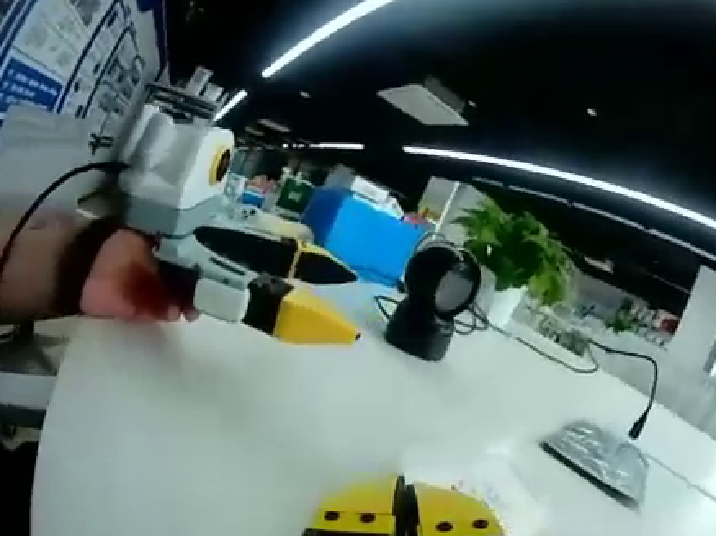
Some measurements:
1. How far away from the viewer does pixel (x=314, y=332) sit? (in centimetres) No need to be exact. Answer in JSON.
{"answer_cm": 19}
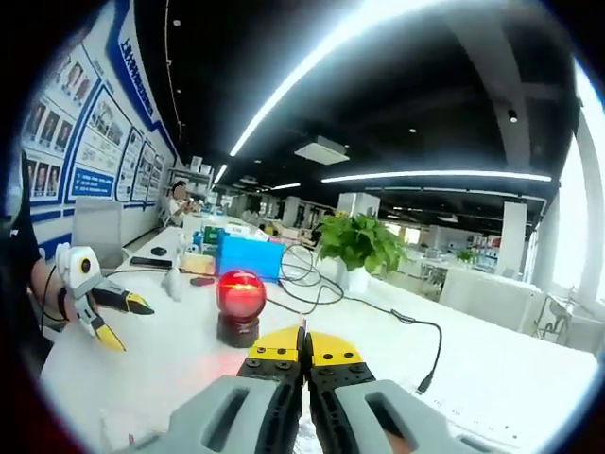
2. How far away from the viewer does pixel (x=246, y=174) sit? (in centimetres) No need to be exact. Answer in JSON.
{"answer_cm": 549}
